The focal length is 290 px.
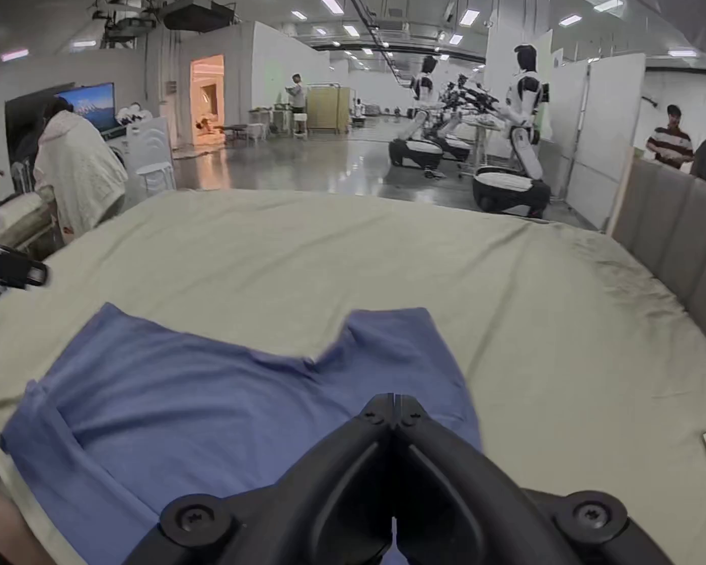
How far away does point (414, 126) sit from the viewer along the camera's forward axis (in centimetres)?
343.0

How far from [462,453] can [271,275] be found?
526 mm

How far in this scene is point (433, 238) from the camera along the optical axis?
2.342 feet

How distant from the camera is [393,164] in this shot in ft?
12.267

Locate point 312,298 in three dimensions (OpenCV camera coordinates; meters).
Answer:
(-0.070, 0.028, 0.496)

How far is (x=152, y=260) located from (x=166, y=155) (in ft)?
8.386

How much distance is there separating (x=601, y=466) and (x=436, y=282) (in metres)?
0.423

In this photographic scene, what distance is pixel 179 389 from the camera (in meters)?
0.326

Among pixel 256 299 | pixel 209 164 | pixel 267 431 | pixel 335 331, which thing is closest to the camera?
pixel 267 431

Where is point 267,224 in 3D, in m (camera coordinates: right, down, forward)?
(-0.239, -0.156, 0.771)

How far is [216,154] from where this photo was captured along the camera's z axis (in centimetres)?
493.6

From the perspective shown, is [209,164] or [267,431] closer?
[267,431]

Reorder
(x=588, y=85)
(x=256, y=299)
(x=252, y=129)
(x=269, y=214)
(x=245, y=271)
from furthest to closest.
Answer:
(x=252, y=129) > (x=588, y=85) > (x=269, y=214) > (x=245, y=271) > (x=256, y=299)

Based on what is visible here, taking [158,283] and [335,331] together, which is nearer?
[335,331]

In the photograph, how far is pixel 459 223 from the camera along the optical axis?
0.815 m

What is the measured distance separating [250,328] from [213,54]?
27.077ft

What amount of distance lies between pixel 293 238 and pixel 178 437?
51.8 cm

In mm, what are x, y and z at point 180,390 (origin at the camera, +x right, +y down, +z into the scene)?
(-230, 140, 324)

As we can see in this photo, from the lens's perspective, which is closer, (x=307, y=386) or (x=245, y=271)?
(x=307, y=386)

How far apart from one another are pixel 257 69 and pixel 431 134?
15.597 ft

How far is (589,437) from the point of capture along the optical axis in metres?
0.243

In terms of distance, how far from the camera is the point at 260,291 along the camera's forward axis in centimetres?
50.9

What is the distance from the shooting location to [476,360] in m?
0.372
